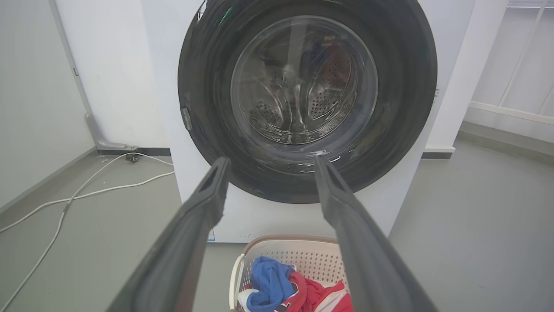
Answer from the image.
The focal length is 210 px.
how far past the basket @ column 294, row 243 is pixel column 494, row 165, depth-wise 23.3 inches
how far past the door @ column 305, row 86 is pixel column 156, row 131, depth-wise 25.6 inches
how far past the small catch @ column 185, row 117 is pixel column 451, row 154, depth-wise 30.2 inches
